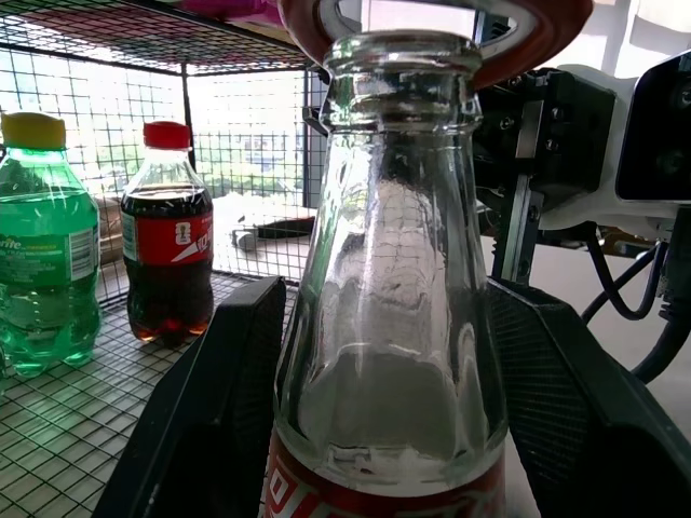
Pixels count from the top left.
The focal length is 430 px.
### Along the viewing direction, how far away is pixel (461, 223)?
Pixel (461, 223) sits about 7.8 cm away.

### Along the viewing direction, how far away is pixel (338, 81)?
Pixel (338, 81) sits about 7.6 cm away.

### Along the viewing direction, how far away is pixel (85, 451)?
Pixel (85, 451) sits about 21.6 cm away.

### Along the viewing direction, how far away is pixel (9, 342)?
Pixel (9, 342) sits about 26.1 cm away.

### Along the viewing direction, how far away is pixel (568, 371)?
Pixel (568, 371) sits about 6.4 cm away.

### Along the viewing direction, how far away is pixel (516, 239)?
Pixel (516, 239) sits about 16.7 cm away.

